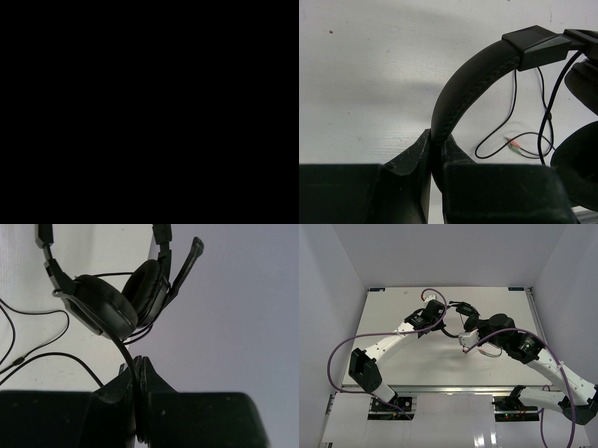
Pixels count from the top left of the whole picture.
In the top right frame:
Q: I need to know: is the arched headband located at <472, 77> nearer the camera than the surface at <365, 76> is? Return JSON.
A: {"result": true}
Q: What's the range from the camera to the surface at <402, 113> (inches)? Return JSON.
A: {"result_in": 12}
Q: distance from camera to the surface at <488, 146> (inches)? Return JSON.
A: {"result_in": 15}
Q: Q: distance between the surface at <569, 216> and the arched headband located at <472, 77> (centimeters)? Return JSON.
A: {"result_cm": 7}
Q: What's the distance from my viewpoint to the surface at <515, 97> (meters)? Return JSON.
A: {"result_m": 0.38}
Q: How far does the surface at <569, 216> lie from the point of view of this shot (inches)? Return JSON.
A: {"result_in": 1}
